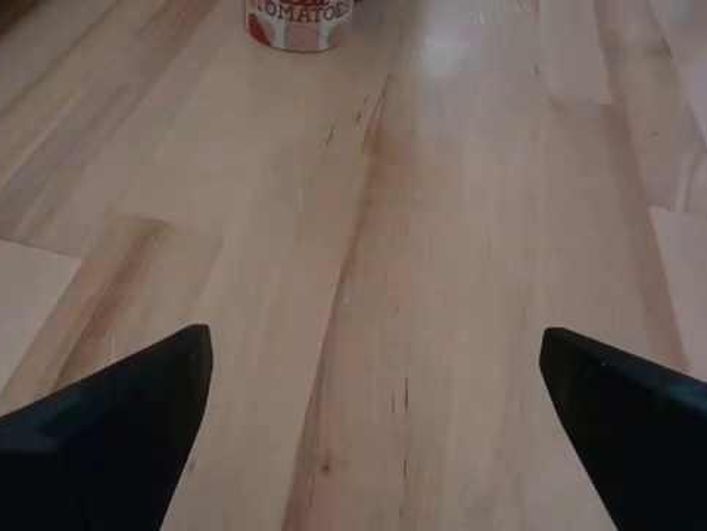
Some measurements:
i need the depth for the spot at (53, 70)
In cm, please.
23.2
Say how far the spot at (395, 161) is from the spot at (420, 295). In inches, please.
2.9
